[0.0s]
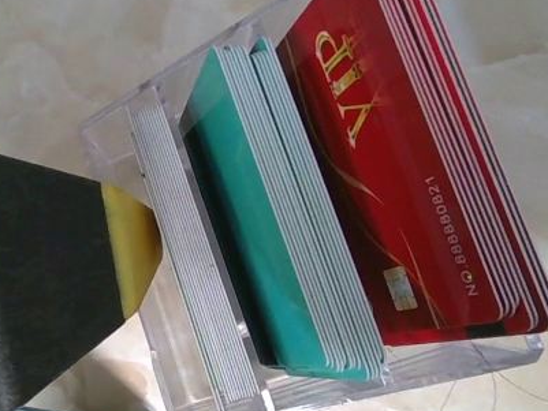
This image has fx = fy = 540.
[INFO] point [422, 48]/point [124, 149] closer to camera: Point [422, 48]
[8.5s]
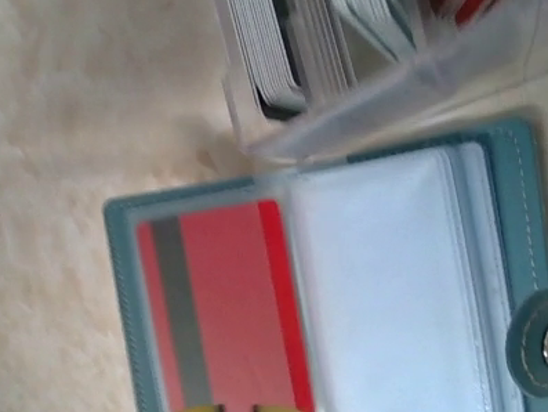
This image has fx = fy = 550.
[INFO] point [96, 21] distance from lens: 28.2 centimetres
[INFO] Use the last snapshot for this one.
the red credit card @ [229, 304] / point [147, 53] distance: 13.0 centimetres
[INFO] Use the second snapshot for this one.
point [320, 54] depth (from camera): 12.8 centimetres
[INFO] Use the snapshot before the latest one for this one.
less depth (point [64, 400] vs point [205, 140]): Point [205, 140]
